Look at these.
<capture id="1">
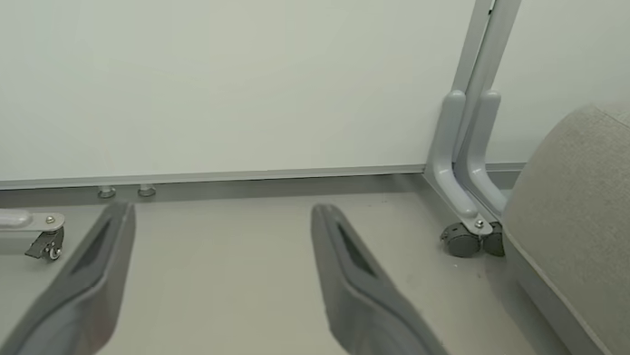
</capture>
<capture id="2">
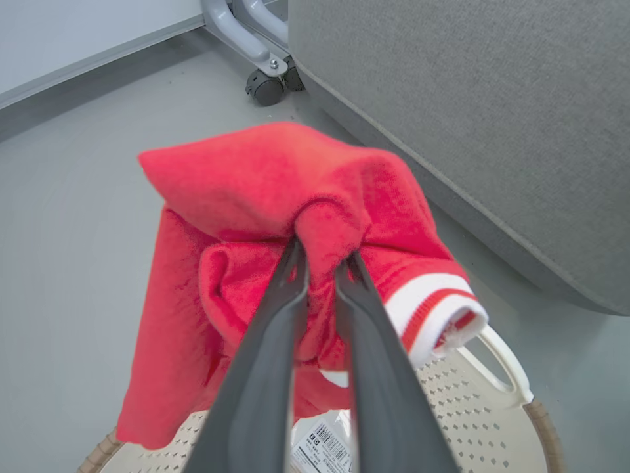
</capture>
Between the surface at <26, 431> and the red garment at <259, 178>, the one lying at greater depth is the surface at <26, 431>.
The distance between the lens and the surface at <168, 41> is 63.1 cm.
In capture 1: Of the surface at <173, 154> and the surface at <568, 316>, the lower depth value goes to the surface at <568, 316>.
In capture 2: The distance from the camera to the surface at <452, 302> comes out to 8.3 cm.
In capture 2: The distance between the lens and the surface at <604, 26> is 20.0 cm.
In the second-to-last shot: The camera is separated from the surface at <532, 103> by 96.3 cm.
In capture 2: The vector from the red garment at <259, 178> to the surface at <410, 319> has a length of 5.3 cm.
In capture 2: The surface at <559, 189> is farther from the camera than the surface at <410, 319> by 18.5 cm.
